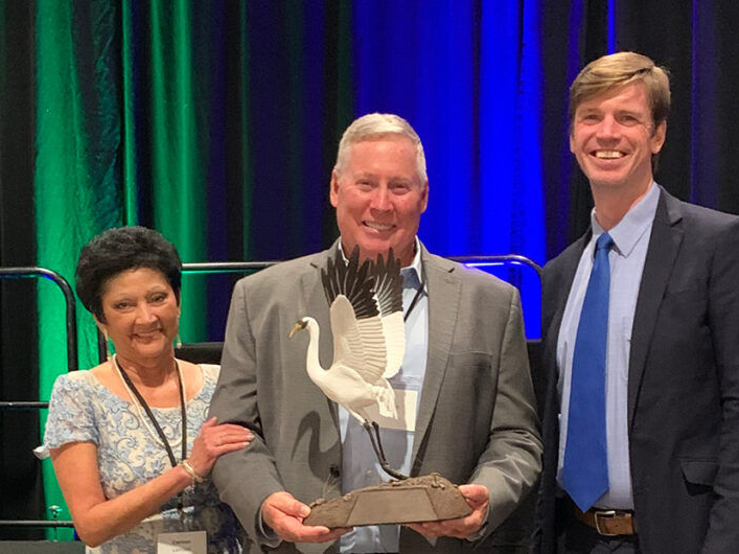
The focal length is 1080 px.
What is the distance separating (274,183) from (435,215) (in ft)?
2.48

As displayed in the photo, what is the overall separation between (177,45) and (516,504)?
144 inches

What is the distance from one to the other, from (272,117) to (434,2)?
2.99 feet

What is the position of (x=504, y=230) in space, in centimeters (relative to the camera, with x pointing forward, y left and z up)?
(487, -61, 21)

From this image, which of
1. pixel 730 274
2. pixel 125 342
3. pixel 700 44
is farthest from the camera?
pixel 700 44

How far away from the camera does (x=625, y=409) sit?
78.6 inches

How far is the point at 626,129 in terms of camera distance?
2061mm

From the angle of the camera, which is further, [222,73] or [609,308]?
[222,73]

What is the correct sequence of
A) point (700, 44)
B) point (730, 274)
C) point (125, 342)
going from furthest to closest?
point (700, 44) → point (125, 342) → point (730, 274)

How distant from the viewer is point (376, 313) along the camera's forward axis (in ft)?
6.11

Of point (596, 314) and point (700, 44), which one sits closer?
point (596, 314)

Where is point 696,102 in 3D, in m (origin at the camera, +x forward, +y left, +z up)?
(4.48, -1.36, 0.72)

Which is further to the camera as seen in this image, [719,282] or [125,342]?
[125,342]

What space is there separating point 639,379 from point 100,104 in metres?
3.73

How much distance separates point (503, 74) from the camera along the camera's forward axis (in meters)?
4.87

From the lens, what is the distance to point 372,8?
502 cm

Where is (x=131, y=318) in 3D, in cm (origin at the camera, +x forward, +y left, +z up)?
(227, 50, -9)

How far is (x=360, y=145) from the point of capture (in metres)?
2.03

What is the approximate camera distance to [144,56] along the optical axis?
512 cm

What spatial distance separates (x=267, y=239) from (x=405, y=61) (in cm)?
104

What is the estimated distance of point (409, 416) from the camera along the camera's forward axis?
1.91 m

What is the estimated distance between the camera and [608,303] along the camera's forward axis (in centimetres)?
205

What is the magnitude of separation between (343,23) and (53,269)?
179 centimetres
